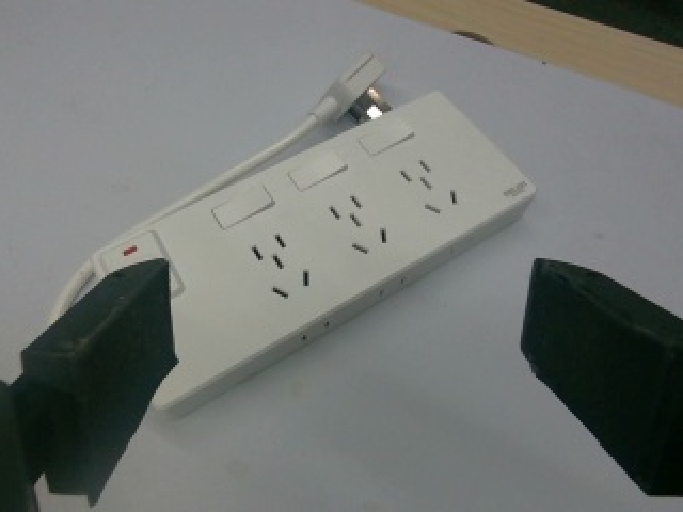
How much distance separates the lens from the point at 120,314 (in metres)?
0.074

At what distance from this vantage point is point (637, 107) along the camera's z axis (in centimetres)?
30.8

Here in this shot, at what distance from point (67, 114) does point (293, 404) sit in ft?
0.763

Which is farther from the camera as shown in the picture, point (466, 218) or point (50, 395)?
point (466, 218)

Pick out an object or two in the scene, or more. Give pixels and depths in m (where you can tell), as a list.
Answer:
- plug (355,86): 0.262 m
- red-marked switch (133,254)
- strip (355,246): 0.224 m

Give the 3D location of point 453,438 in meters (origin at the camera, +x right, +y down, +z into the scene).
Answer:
(0.050, 0.082, 0.212)

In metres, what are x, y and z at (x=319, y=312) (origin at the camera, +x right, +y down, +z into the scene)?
(-0.010, 0.025, 0.208)

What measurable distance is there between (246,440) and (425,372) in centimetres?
8.9

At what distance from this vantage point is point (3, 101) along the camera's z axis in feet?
0.936

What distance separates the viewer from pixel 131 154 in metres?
0.271

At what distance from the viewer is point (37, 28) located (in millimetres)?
318

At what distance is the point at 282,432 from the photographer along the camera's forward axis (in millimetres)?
207

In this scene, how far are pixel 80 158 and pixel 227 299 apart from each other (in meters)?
0.145

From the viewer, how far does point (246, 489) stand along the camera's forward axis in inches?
7.67

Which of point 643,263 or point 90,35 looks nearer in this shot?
point 643,263

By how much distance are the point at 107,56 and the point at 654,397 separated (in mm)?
354

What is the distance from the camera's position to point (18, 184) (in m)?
0.257

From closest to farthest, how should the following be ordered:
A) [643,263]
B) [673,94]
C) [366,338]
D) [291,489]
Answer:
[291,489], [366,338], [643,263], [673,94]
